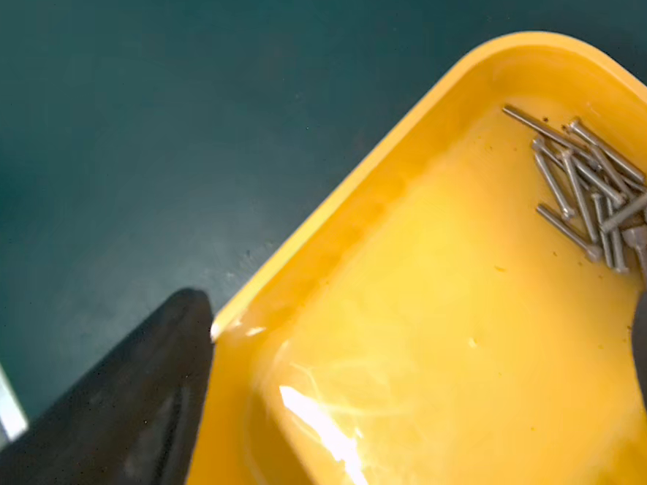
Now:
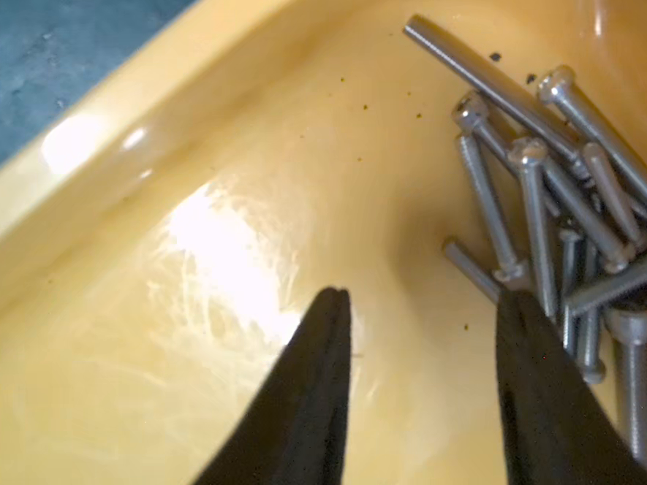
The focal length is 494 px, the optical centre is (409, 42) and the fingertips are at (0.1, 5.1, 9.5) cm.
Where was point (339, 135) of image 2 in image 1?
[480, 161]
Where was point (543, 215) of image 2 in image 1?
[579, 183]
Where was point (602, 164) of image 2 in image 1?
[601, 157]
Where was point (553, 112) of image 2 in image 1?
[576, 138]
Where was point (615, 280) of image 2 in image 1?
[621, 210]
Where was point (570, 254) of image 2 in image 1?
[598, 205]
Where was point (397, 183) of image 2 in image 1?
[509, 181]
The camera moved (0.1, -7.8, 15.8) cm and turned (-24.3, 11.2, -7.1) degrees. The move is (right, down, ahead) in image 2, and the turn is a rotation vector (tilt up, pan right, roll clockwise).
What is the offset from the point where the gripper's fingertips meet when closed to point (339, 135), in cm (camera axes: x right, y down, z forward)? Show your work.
In image 1: (480, 161)
Lens distortion: small
Corrected for the turn = (480, 161) rotated by (24.3, -11.2, 7.1) degrees = (380, -50)
Disparity in y = -50 − 135 = -185 px
Pixels from centre = -50 − 42 = -92 px
Depth = (focal length × move down − pixels from centre × move ahead) / disparity = (494 × (-7.8) − (-92) × 15.8) / (-185) = (-3853.2 − (-1453.6)) / (-185) = -2399.6 / (-185) = 13.0 cm
Right of the camera ≈ -1.8 cm
Down from the camera ≈ 2.3 cm
From the fingertips = (right, down, depth) − fingertips = (-1.8, 2.3, 13.0) − (0.1, 5.1, 9.5) = (-1.9, -2.8, 3.5) cm
Would closing now pinch that exact spot? no
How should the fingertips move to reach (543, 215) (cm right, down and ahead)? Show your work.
In image 1: (579, 183)
Lens distortion: small
Corrected for the turn = (579, 183) rotated by (24.3, -11.2, 7.1) degrees = (467, -20)
Disparity in y = -20 − 215 = -235 px
Pixels from centre = -20 − 42 = -62 px
Depth = (focal length × move down − pixels from centre × move ahead) / disparity = (494 × (-7.8) − (-62) × 15.8) / (-235) = (-3853.2 − (-979.6)) / (-235) = -2873.6 / (-235) = 12.2 cm
Right of the camera ≈ 3.3 cm
Down from the camera ≈ 4.0 cm
From the fingertips = (right, down, depth) − fingertips = (3.3, 4.0, 12.2) − (0.1, 5.1, 9.5) = (3.2, -1.1, 2.7) cm
Would closing now pinch that exact spot? no
